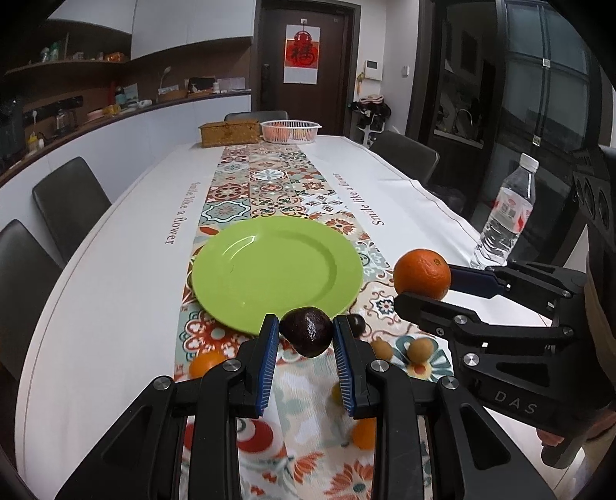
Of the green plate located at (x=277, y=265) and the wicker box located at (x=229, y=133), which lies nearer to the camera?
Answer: The green plate
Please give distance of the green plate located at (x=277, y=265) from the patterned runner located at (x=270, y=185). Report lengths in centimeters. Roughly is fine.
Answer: About 30 centimeters
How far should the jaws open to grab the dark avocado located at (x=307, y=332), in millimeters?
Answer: About 25 millimeters
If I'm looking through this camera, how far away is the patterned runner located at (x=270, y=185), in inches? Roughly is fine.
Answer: About 21 inches
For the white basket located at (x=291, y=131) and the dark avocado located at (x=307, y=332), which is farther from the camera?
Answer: The white basket
